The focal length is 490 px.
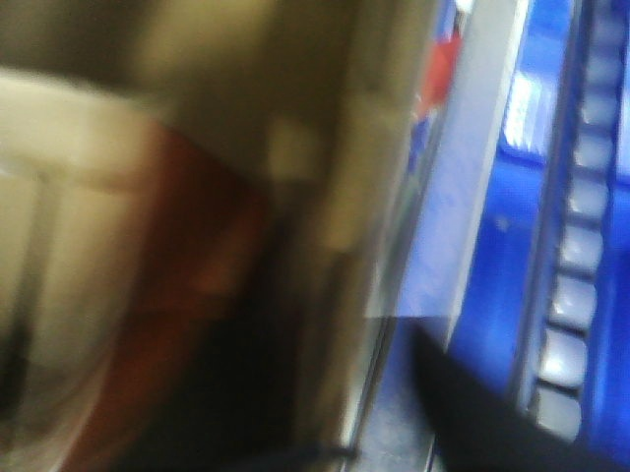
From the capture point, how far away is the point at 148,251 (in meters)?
0.146

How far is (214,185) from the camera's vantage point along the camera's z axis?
161 millimetres

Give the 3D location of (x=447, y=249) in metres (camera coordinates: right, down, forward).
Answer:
(0.071, 0.016, 0.262)

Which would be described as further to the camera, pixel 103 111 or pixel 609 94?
pixel 609 94

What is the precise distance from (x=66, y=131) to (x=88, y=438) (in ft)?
0.273

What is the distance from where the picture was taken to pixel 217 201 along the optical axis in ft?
0.524

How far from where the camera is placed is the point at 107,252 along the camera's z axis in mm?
138

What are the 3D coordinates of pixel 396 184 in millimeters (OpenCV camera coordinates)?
(20, -9, 119)

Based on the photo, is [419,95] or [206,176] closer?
[419,95]

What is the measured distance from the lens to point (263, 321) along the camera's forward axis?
0.331 feet

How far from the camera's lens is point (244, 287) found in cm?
15.0

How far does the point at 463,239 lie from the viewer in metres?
0.272

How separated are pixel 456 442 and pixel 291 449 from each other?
26mm

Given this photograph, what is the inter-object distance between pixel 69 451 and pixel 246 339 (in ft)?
0.256

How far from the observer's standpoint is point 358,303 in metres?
0.115

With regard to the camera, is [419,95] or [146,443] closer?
[146,443]

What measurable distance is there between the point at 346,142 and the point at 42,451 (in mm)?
130
